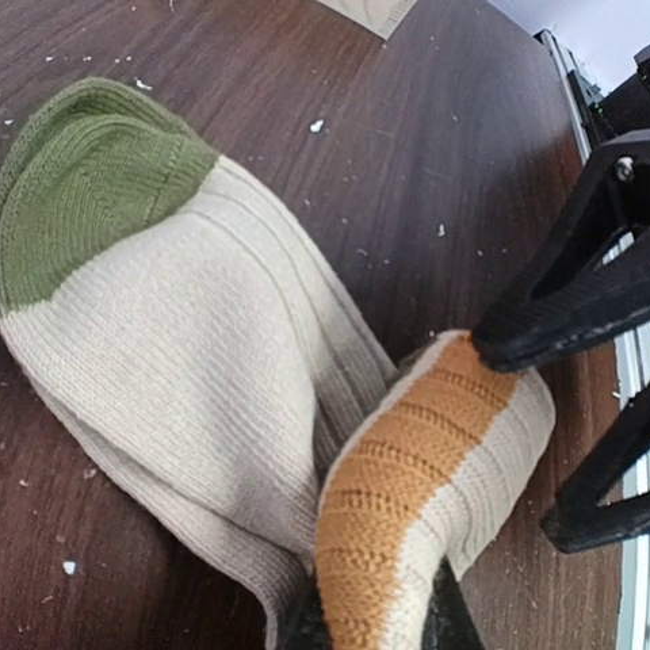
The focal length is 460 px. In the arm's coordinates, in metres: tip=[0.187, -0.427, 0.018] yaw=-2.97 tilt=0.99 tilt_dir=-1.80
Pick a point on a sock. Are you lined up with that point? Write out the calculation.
Sock: pixel (425, 484)
Going straight down, the gripper lands at: (380, 570)
Error right in the image: about -0.004 m
Error up in the image: about 0.017 m
Image right, in the arm's axes = (cos(yaw), sin(yaw)) = (cos(-2.97), sin(-2.97)) = (-0.985, -0.171)
Image up, in the arm's axes = (-sin(yaw), cos(yaw)) = (0.171, -0.985)
Move = error right * image right + error up * image up = -0.004 * (-0.985, -0.171) + 0.017 * (0.171, -0.985) = (0.007, -0.016) m
New position = tip + move = (0.187, -0.427) + (0.007, -0.016) = (0.194, -0.443) m
Distance to move = sqrt(0.007^2 + (-0.016)^2) = 0.017 m
Lined up (within 0.02 m)? 0.017 < 0.02, so yes
